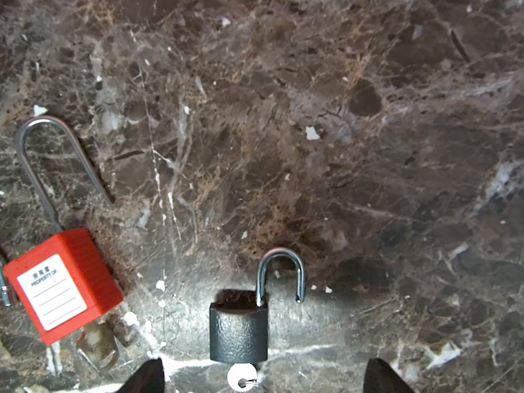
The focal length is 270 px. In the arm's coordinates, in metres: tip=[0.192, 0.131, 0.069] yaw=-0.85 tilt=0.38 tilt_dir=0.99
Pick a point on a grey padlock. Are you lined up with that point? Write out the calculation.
Grey padlock: pixel (239, 332)
Spot straight below the gripper: (270, 304)
Offset right in the image ~ -0.016 m
Offset up in the image ~ -0.010 m
Image right, in the arm's axes = (cos(yaw), sin(yaw)) = (cos(-0.85), sin(-0.85)) = (0.660, -0.751)
Image up, in the arm's axes = (-sin(yaw), cos(yaw)) = (0.751, 0.660)
Move = offset right * image right + offset up * image up = -0.016 * (0.660, -0.751) + (-0.010) * (0.751, 0.660) = (-0.018, 0.005) m
Goal = tip + move = (0.192, 0.131) + (-0.018, 0.005) = (0.174, 0.136) m
Length of the move = sqrt((-0.018)**2 + 0.005**2) = 0.019 m
Lined up (within 0.02 m)? 0.019 < 0.02, so yes
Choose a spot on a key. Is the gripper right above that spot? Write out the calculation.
Key: pixel (241, 376)
Spot straight below the gripper: (270, 304)
Offset right in the image ~ -0.017 m
Offset up in the image ~ -0.042 m
Image right, in the arm's axes = (cos(yaw), sin(yaw)) = (cos(-0.85), sin(-0.85)) = (0.660, -0.751)
Image up, in the arm's axes = (-sin(yaw), cos(yaw)) = (0.751, 0.660)
Move = offset right * image right + offset up * image up = -0.017 * (0.660, -0.751) + (-0.042) * (0.751, 0.660) = (-0.043, -0.015) m
Goal = tip + move = (0.192, 0.131) + (-0.043, -0.015) = (0.149, 0.116) m
Length of the move = sqrt((-0.043)**2 + (-0.015)**2) = 0.046 m
Lined up (within 0.02 m)? 0.046 >= 0.02, so no
